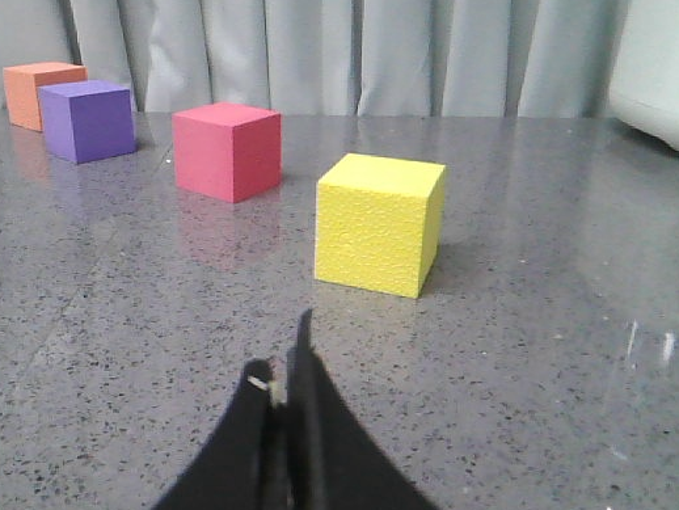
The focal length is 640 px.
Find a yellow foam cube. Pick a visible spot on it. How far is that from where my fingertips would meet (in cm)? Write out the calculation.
Where the fingertips would meet: pixel (289, 407), depth ~ 11.7 cm
Yellow foam cube: pixel (380, 223), depth ~ 34.4 cm
Forward = object depth - fingertip depth = 34.4 - 11.7 = 22.7 cm
Right of the fingertips ~ 5.5 cm
Down from the fingertips ~ -3.5 cm
Total distance = sqrt(forward**2 + right**2 + down**2) = sqrt(22.7**2 + 5.5**2 + (-3.5)**2) = 23.6 cm
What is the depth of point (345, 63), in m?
0.75
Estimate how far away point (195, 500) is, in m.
0.07
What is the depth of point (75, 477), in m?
0.23
